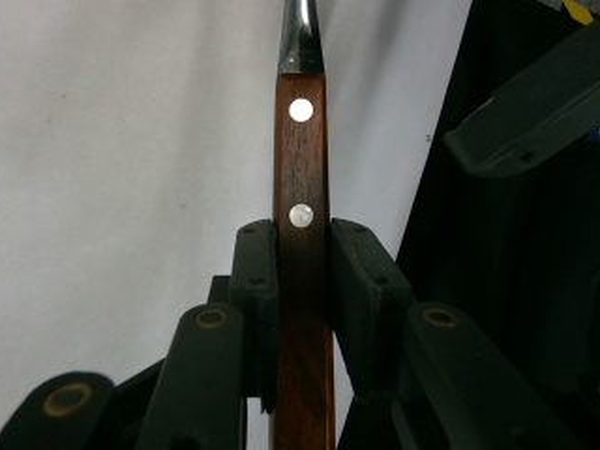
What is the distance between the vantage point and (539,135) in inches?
3.63

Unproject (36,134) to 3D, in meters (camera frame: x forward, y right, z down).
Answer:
(0.137, -0.094, -0.032)

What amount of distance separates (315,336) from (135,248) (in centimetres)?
8.7

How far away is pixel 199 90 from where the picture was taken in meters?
0.154

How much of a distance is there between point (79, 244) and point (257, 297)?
10.1 cm

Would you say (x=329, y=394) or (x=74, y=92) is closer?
(x=329, y=394)

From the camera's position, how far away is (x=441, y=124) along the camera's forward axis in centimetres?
18.0

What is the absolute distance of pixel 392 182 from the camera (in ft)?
0.569

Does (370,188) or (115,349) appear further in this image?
(370,188)

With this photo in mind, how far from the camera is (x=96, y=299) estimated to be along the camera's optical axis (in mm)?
140

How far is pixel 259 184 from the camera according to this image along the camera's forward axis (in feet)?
0.519

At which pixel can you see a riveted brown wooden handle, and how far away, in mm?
(302,160), 87 mm

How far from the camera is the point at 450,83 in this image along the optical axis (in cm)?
18.8

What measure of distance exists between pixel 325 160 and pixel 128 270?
0.092 meters

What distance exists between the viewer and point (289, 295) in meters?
0.087

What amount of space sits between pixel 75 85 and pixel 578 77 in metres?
0.151

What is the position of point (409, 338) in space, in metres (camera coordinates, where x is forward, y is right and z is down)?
(0.065, 0.017, 0.018)
